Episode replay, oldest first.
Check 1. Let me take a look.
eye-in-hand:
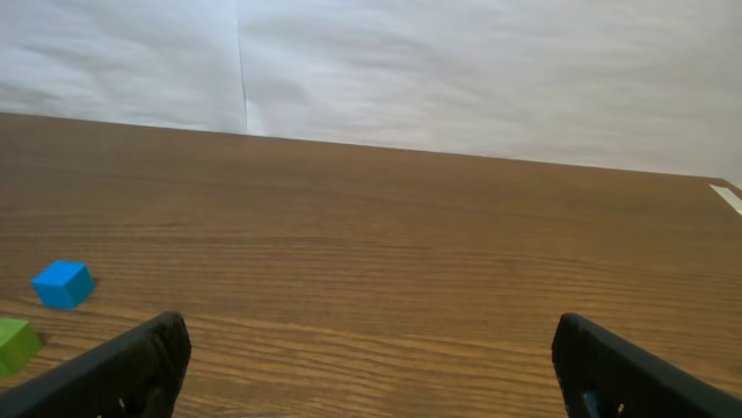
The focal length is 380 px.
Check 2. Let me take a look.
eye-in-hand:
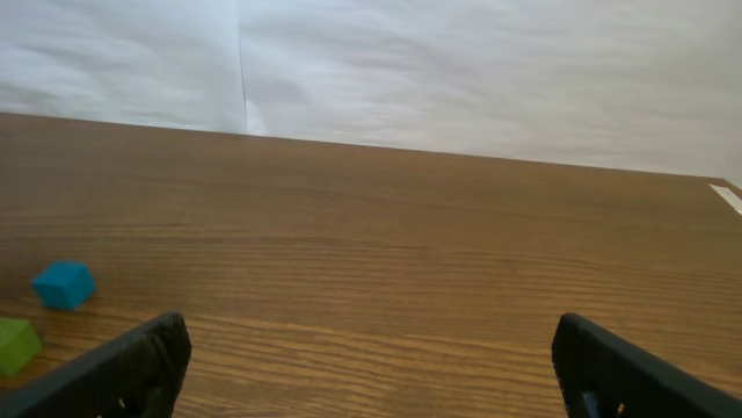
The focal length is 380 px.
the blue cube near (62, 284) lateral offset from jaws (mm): 244 left
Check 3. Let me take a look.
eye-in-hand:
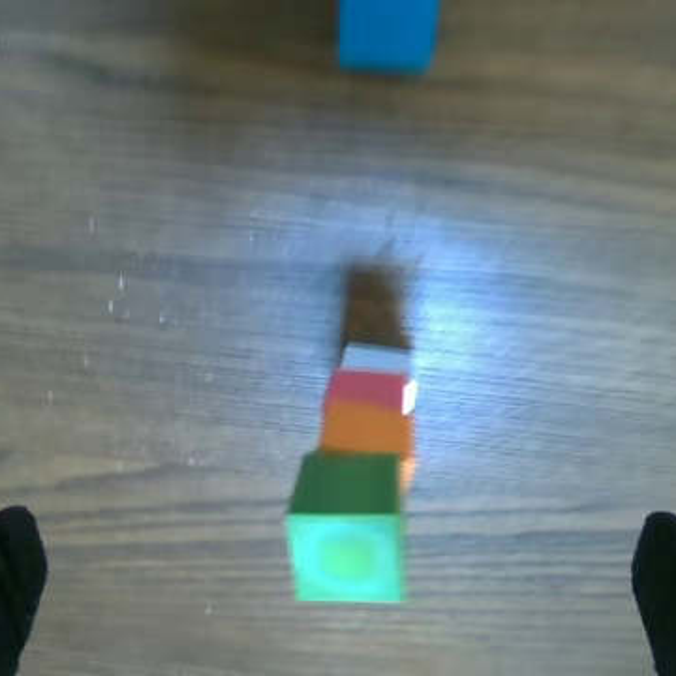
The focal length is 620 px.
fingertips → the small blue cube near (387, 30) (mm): 139
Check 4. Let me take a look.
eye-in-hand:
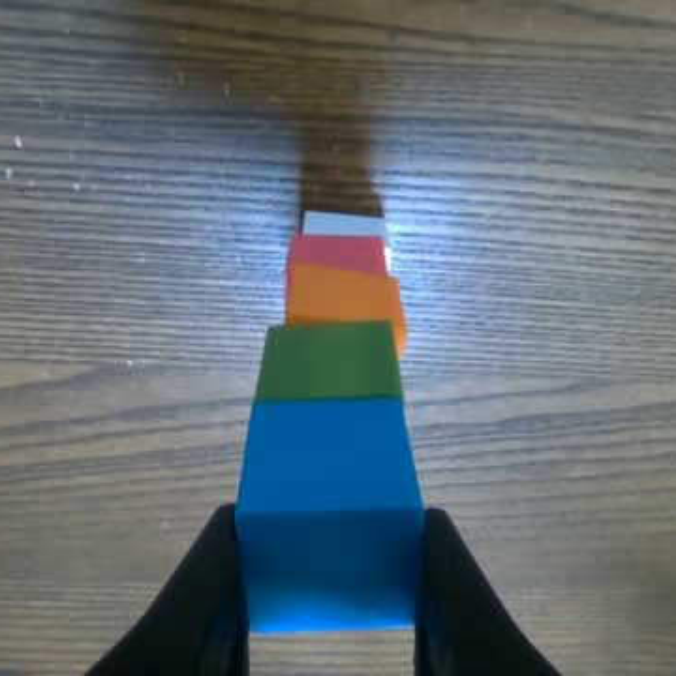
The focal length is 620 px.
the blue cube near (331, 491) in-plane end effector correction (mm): 1 left, 16 up
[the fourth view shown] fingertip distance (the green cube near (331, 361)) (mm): 30
